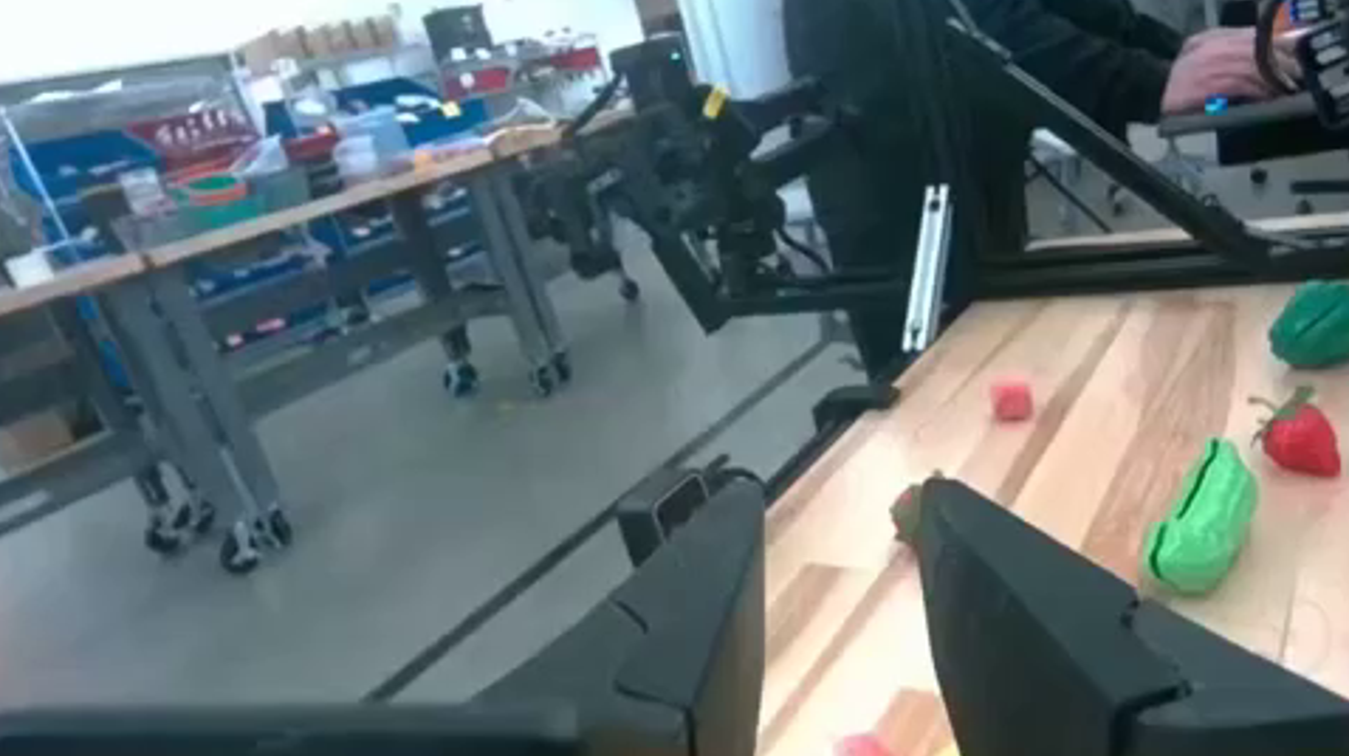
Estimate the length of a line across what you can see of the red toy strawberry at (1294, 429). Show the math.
Physical size ≈ 3.5 cm
Opposite edges: (1288, 399), (1304, 471)
Size in pixels = √((1304 - 1288)² + (471 - 399)²) = 74 px
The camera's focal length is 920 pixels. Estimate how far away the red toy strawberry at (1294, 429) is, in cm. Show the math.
Distance from the camera = focal length · physical size / size in pixels = 920 · 3.5 / 74 = 43.5 cm
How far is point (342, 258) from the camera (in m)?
3.928
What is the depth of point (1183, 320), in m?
0.661
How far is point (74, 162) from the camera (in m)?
3.202
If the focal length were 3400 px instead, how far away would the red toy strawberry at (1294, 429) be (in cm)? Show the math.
Distance from the camera = focal length · physical size / size in pixels = 3400 · 3.5 / 74 = 160.8 cm
